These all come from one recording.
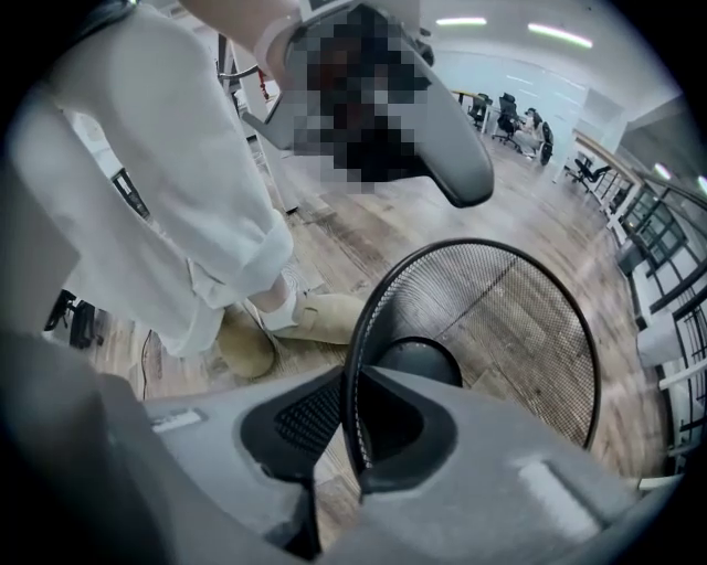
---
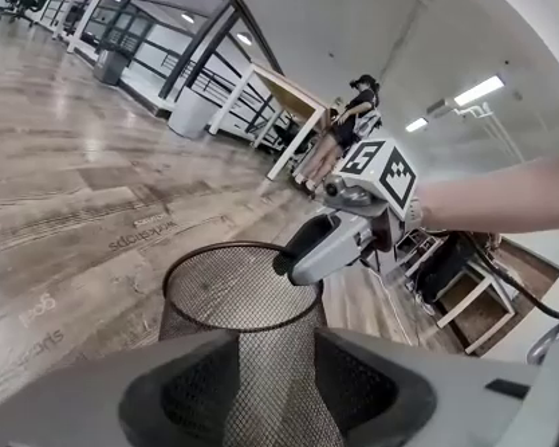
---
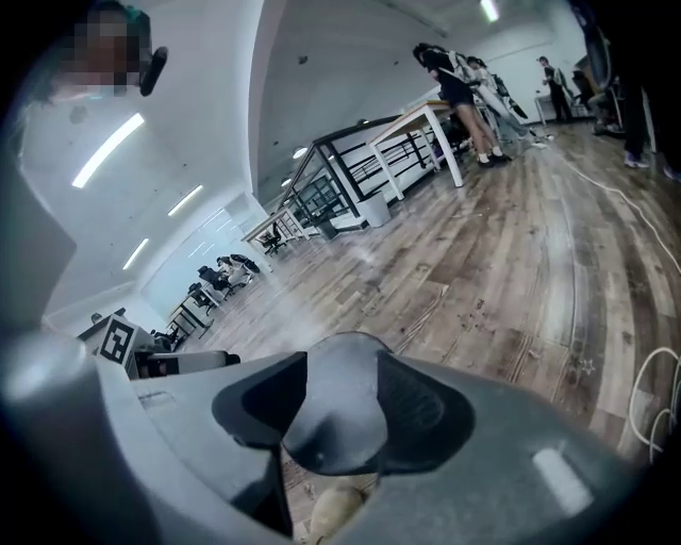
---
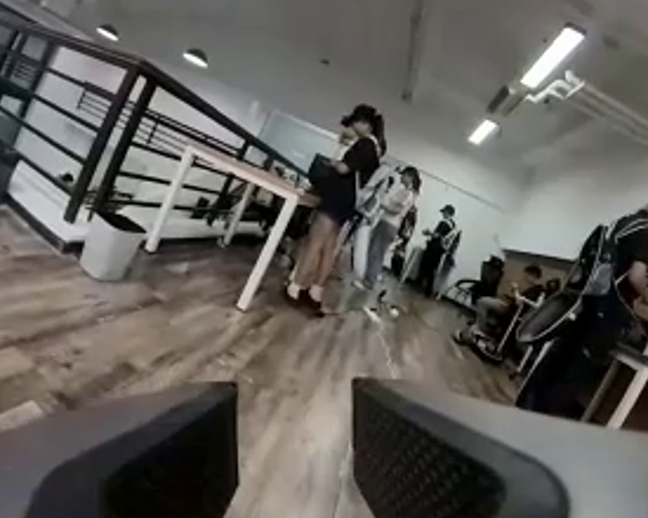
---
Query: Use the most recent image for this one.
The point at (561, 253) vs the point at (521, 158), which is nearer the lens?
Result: The point at (561, 253) is the nearer one.
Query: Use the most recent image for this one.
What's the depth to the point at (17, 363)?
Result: Depth: 0.787 metres.
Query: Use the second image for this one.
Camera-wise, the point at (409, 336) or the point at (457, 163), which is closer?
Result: The point at (409, 336) is in front.
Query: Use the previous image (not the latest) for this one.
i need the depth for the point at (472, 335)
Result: Maybe 0.339 metres.
